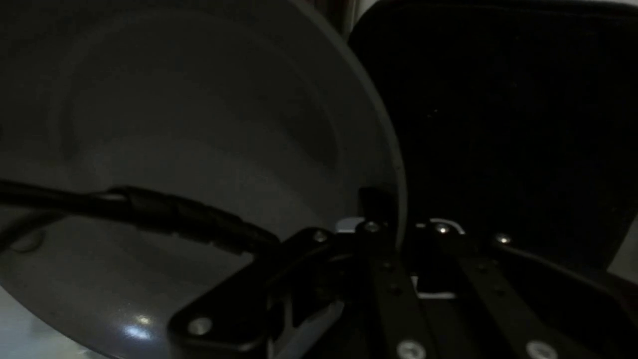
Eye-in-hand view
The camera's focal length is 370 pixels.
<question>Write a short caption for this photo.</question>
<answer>A robot gripper grips the rim of a round pan in dim light.</answer>
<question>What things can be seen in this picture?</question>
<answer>A round pan, a black gripper with screws, a cable and a dark, rounded-cornered object.</answer>
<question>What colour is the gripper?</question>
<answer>Black</answer>
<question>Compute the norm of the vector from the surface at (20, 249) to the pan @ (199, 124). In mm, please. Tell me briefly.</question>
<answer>A string stretched from the surface at (20, 249) to the pan @ (199, 124) would measure 116 millimetres.</answer>
